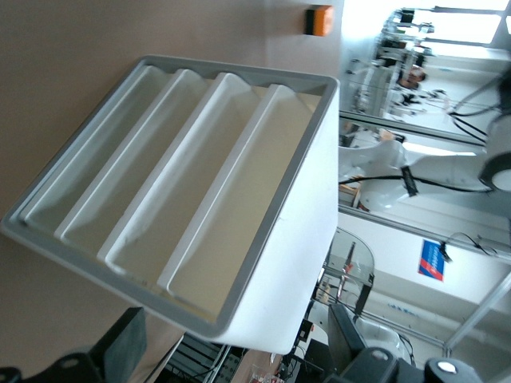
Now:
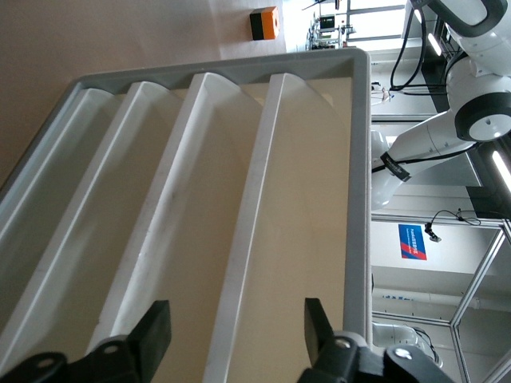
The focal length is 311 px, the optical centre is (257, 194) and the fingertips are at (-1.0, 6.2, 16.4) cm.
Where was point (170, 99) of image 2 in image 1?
[202, 84]
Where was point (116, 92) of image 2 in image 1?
[167, 71]
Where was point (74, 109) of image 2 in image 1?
[136, 78]
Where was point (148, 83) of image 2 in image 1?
[189, 71]
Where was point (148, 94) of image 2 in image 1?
[187, 79]
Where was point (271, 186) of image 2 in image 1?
[255, 159]
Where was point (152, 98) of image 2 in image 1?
[189, 82]
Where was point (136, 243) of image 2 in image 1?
[154, 176]
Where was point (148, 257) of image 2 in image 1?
[160, 187]
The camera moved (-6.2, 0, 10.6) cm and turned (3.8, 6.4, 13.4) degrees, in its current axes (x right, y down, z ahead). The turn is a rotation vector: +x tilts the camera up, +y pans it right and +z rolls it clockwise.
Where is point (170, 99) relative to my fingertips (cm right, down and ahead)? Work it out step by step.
Match in image 1: (202, 84)
Lens distortion: small
Without the rotation = (202, 84) rotated by (-3.8, -6.4, -13.4) degrees = (145, 123)
Parallax in x = 145 - 170 = -25 px
Pixels from centre = 145 - 257 = -112 px
Depth = (focal length * move right - pixels from centre * move ahead) / parallax = (311 * (-6.2) - (-112) * 10.6) / (-25) = (-1928.2 - (-1187.2)) / (-25) = -741 / (-25) = 29.6 cm
Right of the camera ~ -8.4 cm
Down from the camera ~ -9.2 cm
Offset = (right, down, depth) - fingertips = (-8.4, -9.2, 29.6) - (-1.0, 6.2, 16.4) = (-7.4, -15.4, 13.2) cm
Would the fingertips close on that exact spot? no
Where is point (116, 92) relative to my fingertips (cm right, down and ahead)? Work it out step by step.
Match in image 1: (167, 71)
Lens distortion: small
Without the rotation = (167, 71) rotated by (-3.8, -6.4, -13.4) degrees = (106, 118)
Parallax in y = 118 - 92 = 26 px
Pixels from centre = 118 - 194 = -76 px
Depth = (focal length * move down - pixels from centre * move ahead) / parallax = (311 * 0 - (-76) * 10.6) / 26 = (0 - (-805.6)) / 26 = 805.6 / 26 = 31.0 cm
Right of the camera ~ -14.3 cm
Down from the camera ~ -10.4 cm
Offset = (right, down, depth) - fingertips = (-14.3, -10.4, 31.0) - (-1.0, 6.2, 16.4) = (-13.3, -16.6, 14.6) cm
Would the fingertips close on that exact spot? no
